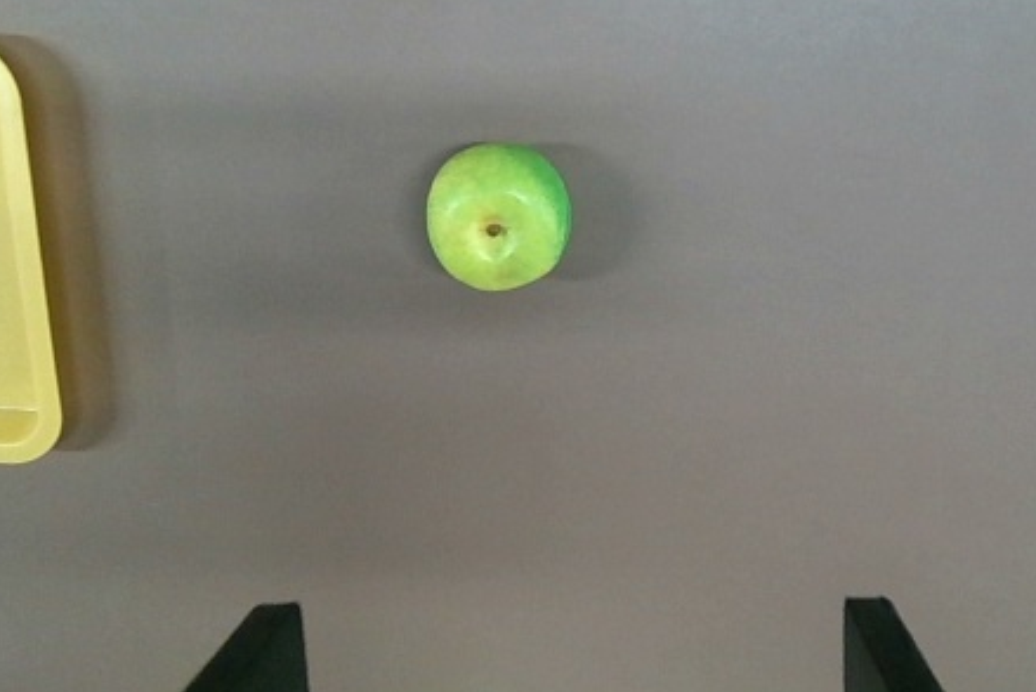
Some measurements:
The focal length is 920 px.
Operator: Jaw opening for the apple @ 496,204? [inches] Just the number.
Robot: 3.0
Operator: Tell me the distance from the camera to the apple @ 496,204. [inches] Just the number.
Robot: 19.0
